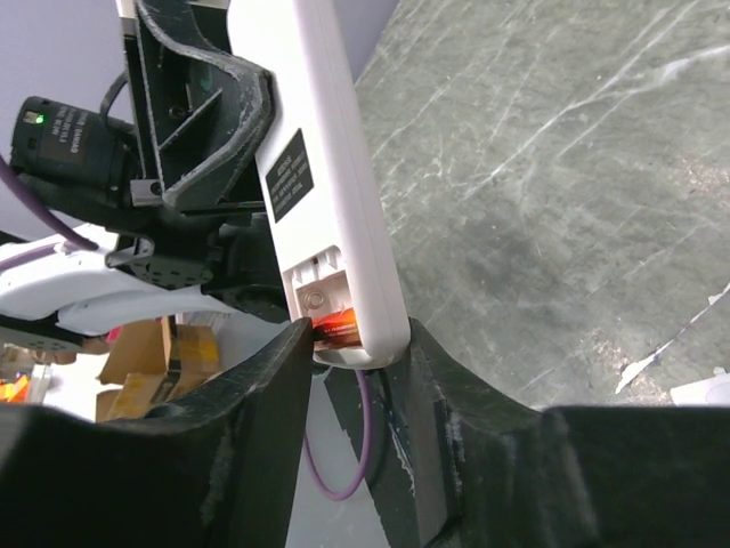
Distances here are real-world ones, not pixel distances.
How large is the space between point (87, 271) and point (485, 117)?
1.154 ft

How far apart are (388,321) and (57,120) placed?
23.7 cm

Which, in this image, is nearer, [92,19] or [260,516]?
[260,516]

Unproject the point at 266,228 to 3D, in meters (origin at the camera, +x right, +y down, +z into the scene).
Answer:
(-0.094, -0.037, 0.393)

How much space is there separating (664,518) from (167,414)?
66 millimetres

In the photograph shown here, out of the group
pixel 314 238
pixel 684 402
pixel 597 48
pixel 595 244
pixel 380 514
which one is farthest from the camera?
pixel 380 514

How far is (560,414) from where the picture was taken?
33mm

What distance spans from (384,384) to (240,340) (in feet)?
1.214

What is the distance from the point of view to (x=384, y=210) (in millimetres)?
480

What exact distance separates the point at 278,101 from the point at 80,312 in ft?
1.337

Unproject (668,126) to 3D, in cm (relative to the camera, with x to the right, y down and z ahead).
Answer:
(17.7, -8.7, 26.5)

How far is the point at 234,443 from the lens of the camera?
67 mm

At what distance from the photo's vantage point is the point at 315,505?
0.449 metres

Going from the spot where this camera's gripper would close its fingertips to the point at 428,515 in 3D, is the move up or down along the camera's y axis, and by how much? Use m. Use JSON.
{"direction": "down", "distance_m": 0.027}

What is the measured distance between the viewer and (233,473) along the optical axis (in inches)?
2.62

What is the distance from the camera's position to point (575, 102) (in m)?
0.322

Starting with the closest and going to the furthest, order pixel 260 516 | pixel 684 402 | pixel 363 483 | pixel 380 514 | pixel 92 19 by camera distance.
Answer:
pixel 260 516 → pixel 684 402 → pixel 380 514 → pixel 363 483 → pixel 92 19

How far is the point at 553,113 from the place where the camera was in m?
0.334

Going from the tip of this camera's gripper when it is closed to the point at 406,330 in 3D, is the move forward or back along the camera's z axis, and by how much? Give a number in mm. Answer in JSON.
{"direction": "back", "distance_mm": 32}

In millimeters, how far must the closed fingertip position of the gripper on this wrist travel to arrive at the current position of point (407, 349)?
31

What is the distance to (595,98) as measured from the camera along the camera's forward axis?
308mm

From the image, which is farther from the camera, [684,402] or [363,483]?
[363,483]

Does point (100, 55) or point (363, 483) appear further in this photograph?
point (100, 55)

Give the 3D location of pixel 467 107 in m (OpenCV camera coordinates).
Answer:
(0.087, -0.151, 0.414)

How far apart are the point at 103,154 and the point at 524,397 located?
298 millimetres

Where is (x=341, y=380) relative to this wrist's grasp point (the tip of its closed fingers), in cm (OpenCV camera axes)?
(-2.7, 9.4, 31.2)

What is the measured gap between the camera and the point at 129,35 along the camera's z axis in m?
0.200
